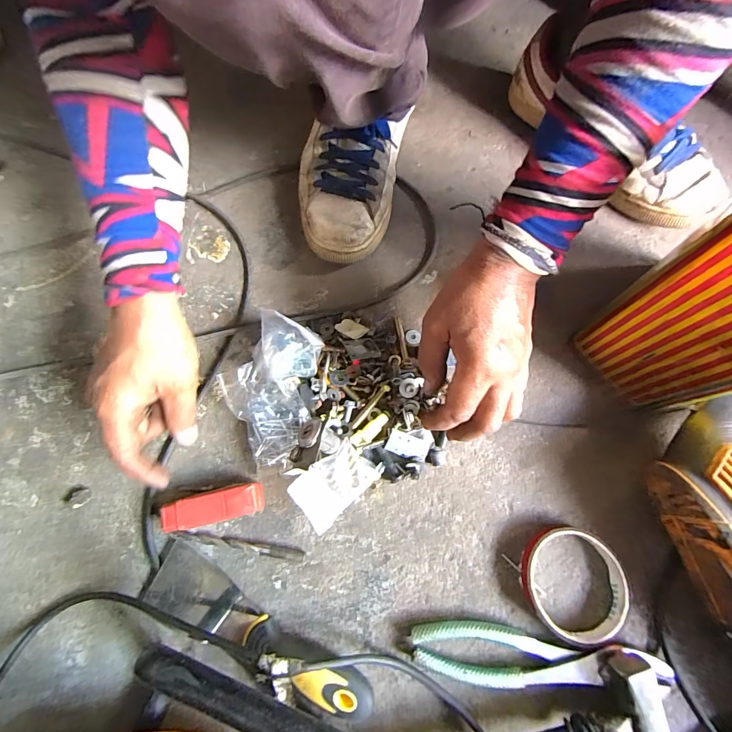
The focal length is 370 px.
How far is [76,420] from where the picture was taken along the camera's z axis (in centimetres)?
38.2

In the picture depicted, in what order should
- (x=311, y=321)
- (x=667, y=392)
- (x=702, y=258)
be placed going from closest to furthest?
(x=702, y=258), (x=667, y=392), (x=311, y=321)

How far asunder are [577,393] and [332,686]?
1.102ft

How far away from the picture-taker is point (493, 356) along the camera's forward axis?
0.841 feet

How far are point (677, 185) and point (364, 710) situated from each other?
0.577 m

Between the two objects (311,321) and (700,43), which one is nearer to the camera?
(700,43)

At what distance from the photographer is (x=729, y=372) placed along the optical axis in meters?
0.256

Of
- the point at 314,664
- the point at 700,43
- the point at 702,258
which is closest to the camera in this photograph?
the point at 700,43

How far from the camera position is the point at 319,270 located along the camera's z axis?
422mm

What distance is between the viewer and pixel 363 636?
316 mm

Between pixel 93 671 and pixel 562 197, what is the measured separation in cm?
51.5

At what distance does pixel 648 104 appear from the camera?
0.194 metres

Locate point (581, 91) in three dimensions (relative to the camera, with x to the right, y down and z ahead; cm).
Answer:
(12.1, -15.4, 20.8)

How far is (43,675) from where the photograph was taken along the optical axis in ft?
1.047

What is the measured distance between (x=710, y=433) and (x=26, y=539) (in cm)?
61.3

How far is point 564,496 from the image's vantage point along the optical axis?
0.344m

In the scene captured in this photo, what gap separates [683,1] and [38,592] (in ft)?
1.974

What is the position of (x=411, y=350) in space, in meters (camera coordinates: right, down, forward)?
(0.049, -0.017, 0.392)

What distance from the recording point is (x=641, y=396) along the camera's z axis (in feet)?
1.102

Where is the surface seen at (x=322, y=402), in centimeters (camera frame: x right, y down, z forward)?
(-4.3, 3.6, 36.5)

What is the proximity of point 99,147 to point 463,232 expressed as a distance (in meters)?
0.348

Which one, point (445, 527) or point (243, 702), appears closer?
point (243, 702)
